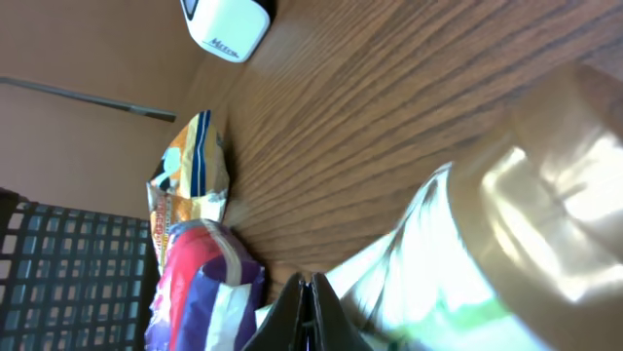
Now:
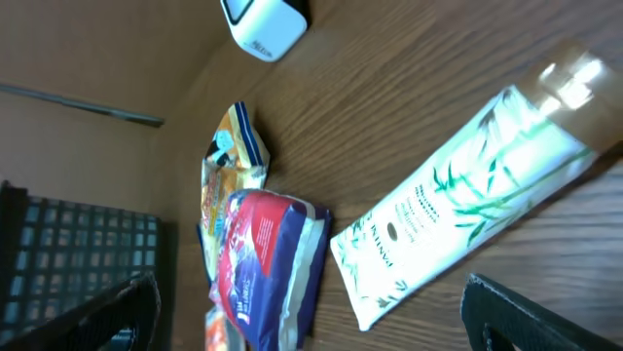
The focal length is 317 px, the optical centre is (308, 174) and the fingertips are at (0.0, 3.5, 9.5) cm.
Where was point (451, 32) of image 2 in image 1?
[411, 30]
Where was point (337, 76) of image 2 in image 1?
[290, 86]
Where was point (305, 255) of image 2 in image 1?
[223, 330]
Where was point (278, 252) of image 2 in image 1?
[185, 326]
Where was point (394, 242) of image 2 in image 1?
out of view
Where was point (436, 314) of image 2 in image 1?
out of view
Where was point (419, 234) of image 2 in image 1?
out of view
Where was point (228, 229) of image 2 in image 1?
[163, 272]
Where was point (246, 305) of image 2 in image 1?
out of view
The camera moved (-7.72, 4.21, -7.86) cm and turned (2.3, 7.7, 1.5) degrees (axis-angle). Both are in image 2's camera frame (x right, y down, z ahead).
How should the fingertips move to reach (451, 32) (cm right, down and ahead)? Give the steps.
In image 1: (411, 30)
Lens distortion: small
Without the rotation = (411, 30) rotated by (-2.3, -7.7, -1.5) degrees = (361, 47)
Disparity in x = 361 - 451 = -90 px
Pixels from centre = 361 - 308 = 53 px
Depth = (focal length * move right - pixels from centre * move ahead) / disparity = (317 * (-7.72) - 53 * (-7.86)) / (-90) = (-2447.24 - (-416.58)) / (-90) = -2030.66 / (-90) = 22.6 cm
Right of the camera = (x - centre x) * depth / focal length = (451 - 308) * 22.6 / 317 = 10.2 cm
Down from the camera = (y - centre y) * depth / focal length = (32 - 174) * 22.6 / 317 = -10.1 cm
From the fingertips = (right, down, depth) - fingertips = (10.2, -10.1, 22.6) - (0.0, 3.5, 9.5) = (10.2, -13.6, 13.1) cm
Would the fingertips close on that exact spot? no
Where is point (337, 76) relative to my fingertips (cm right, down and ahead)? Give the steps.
In image 1: (290, 86)
Lens distortion: small
Without the rotation = (290, 86) rotated by (-2.3, -7.7, -1.5) degrees = (245, 99)
Disparity in x = 245 - 337 = -92 px
Pixels from centre = 245 - 308 = -63 px
Depth = (focal length * move right - pixels from centre * move ahead) / disparity = (317 * (-7.72) - (-63) * (-7.86)) / (-92) = (-2447.24 - 495.18) / (-92) = -2942.42 / (-92) = 32.0 cm
Right of the camera = (x - centre x) * depth / focal length = (337 - 308) * 32.0 / 317 = 2.9 cm
Down from the camera = (y - centre y) * depth / focal length = (76 - 174) * 32.0 / 317 = -9.9 cm
From the fingertips = (right, down, depth) - fingertips = (2.9, -9.9, 32.0) - (0.0, 3.5, 9.5) = (2.9, -13.4, 22.5) cm
Would the fingertips close on that exact spot? no
